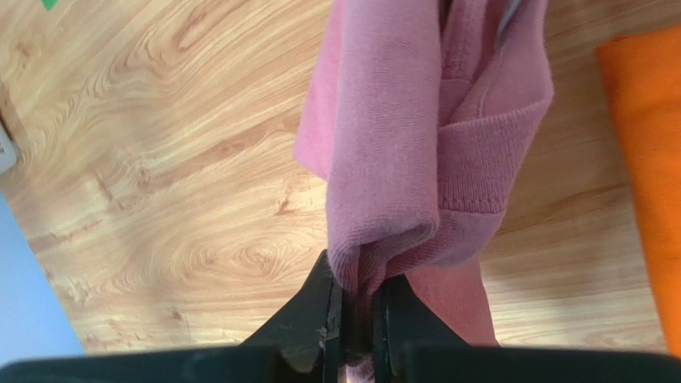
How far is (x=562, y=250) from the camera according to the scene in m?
0.27

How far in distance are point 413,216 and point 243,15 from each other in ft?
0.97

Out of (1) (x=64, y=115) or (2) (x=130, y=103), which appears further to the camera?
(1) (x=64, y=115)

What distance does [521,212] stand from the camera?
27.5 centimetres

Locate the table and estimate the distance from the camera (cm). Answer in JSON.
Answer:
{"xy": [175, 197], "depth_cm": 48.4}

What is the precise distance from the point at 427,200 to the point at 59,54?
21.43 inches

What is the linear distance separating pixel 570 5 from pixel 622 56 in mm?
44

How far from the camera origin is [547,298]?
28.2cm

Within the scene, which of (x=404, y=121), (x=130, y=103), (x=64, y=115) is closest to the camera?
(x=404, y=121)

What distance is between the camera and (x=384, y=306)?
3.85 inches

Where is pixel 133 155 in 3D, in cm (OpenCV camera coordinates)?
(-21.3, -3.6, 50.4)

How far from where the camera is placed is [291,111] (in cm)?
35.4

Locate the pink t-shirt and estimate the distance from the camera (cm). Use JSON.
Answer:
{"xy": [397, 108], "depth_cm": 10.4}

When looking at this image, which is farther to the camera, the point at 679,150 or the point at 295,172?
the point at 295,172

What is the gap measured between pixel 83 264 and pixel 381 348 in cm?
70.5

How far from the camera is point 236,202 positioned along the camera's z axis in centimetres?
42.8

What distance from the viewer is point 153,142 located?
474 millimetres

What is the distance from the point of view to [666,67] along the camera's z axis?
0.604 ft

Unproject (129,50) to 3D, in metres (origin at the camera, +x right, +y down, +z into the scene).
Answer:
(-0.191, -0.128, 0.445)
